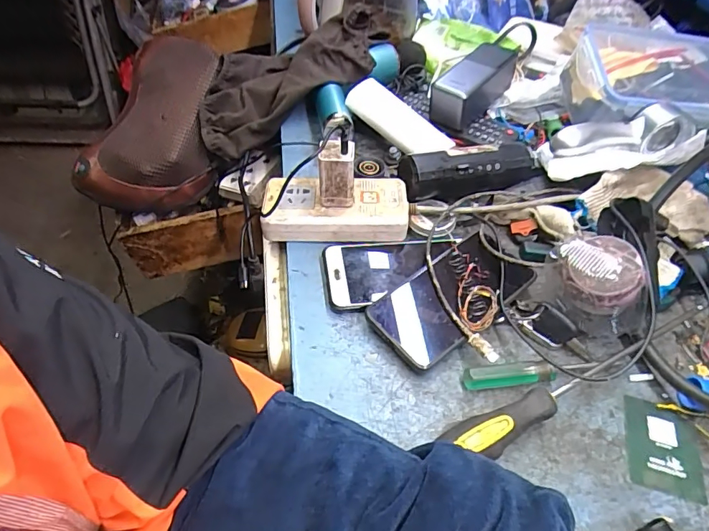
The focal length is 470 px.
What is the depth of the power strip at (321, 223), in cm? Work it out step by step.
Endpoints: (261, 209), (409, 210)
Real span ≈ 15.5 cm
Span in pixels = √((409 - 261)² + (210 - 209)²) = 148 px
Depth = focal length × real span / span in pixels = 470 × 15.5 / 148 = 49.2 cm
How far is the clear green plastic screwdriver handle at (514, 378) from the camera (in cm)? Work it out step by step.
Endpoints: (461, 381), (553, 369)
Real span ≈ 7.8 cm
Span in pixels = √((553 - 461)² + (381 - 369)²) = 93 px
Depth = focal length × real span / span in pixels = 470 × 7.8 / 93 = 39.4 cm
